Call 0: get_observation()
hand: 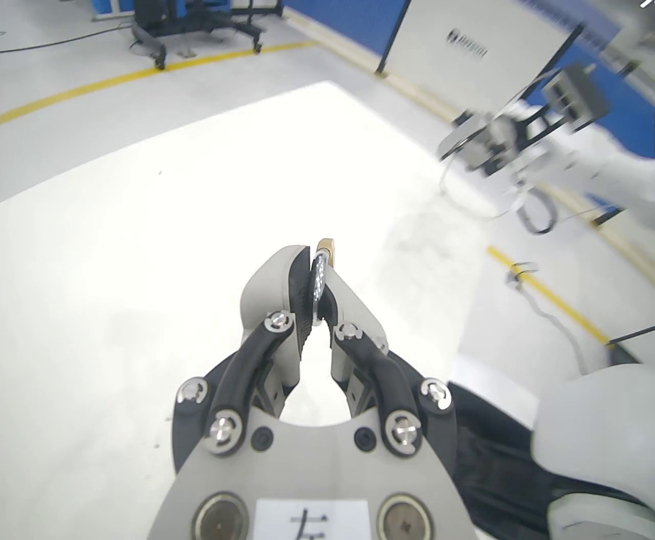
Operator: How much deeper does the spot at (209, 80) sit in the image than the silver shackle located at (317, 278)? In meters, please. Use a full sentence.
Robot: The spot at (209, 80) is farther from the camera than the silver shackle located at (317, 278) by 1.637 meters.
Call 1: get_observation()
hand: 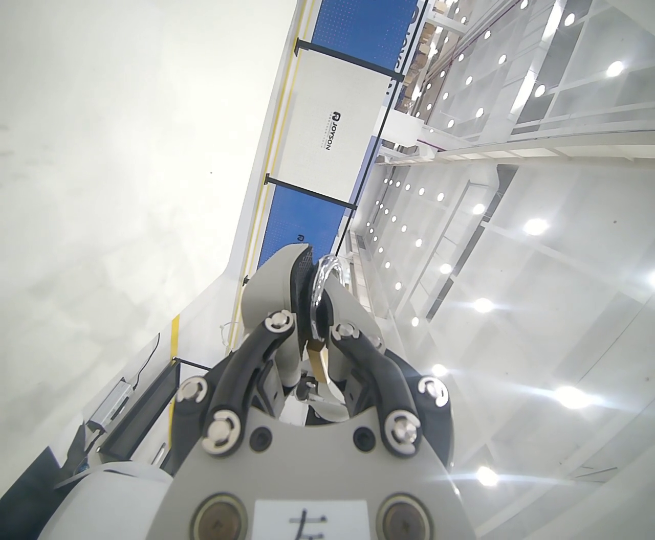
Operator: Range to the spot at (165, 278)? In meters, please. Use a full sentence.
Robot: From the look of it, the spot at (165, 278) is 0.351 meters from the camera.
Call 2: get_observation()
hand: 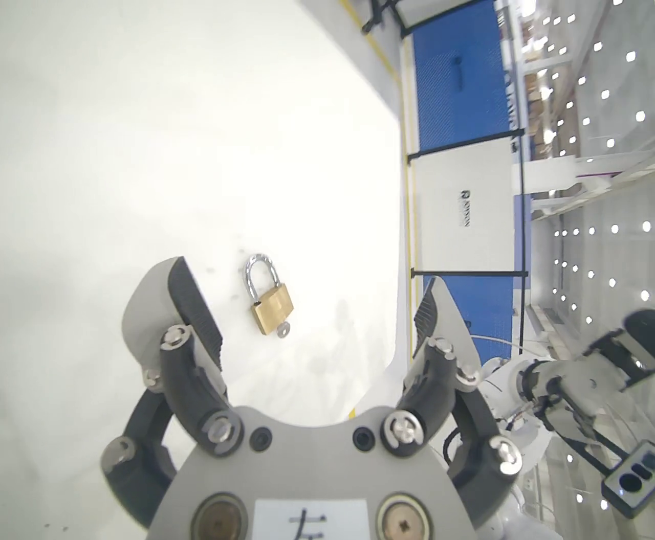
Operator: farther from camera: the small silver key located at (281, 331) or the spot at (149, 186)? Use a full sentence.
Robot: Of the small silver key located at (281, 331) and the spot at (149, 186), the more remote from the camera is the small silver key located at (281, 331).
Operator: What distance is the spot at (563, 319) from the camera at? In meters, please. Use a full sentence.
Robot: The distance between the camera and the spot at (563, 319) comes out to 4.542 meters.
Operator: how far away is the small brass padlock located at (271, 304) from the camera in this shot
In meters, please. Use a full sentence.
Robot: Along the camera's viewing axis, the small brass padlock located at (271, 304) is 0.250 meters out.
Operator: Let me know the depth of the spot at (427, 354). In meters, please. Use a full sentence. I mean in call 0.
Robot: From where the picture was taken, the spot at (427, 354) is about 0.359 meters away.
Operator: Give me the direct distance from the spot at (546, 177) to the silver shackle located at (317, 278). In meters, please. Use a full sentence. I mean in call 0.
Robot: A string stretched from the spot at (546, 177) to the silver shackle located at (317, 278) would measure 0.498 meters.
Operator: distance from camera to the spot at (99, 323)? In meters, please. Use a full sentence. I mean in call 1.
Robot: The distance between the camera and the spot at (99, 323) comes out to 0.248 meters.
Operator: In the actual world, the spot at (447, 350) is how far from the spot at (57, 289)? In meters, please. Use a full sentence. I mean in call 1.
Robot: Measured point to point, the spot at (447, 350) and the spot at (57, 289) are 8.410 meters apart.
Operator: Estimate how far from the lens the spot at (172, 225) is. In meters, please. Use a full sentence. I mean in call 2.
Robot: From the lens, the spot at (172, 225) is about 0.176 meters away.
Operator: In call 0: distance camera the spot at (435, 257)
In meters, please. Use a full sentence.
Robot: The distance from the camera to the spot at (435, 257) is 0.467 meters.
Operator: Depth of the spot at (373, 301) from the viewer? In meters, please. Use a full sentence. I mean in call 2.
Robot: The spot at (373, 301) lies at roughly 0.495 meters from the camera.
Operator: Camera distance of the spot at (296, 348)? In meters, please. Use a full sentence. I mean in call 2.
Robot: The scene depth at the spot at (296, 348) is 0.306 meters.
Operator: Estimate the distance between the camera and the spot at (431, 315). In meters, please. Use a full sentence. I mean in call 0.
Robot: The spot at (431, 315) lies at roughly 0.396 meters from the camera.
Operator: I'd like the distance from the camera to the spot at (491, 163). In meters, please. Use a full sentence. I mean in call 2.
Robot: The camera sees the spot at (491, 163) at a depth of 2.575 meters.
